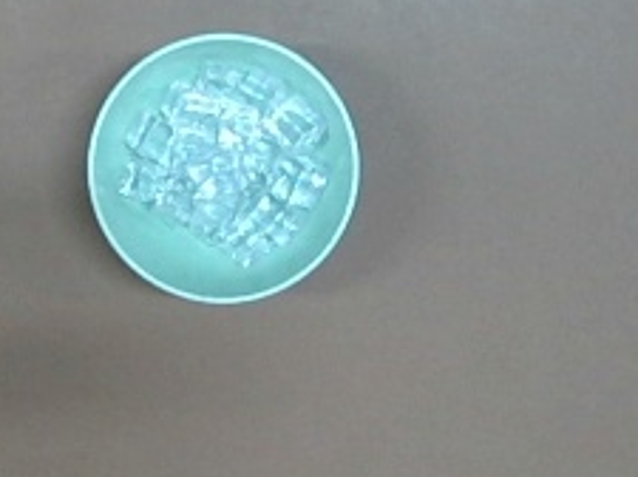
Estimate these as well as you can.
Given the bowl near x=114, y=208 and the ice near x=228, y=166, the object that is smaller in reality is the ice.
In this photo, the way the bowl near x=114, y=208 must go, left or right, to reach the ice near x=228, y=166 is right.
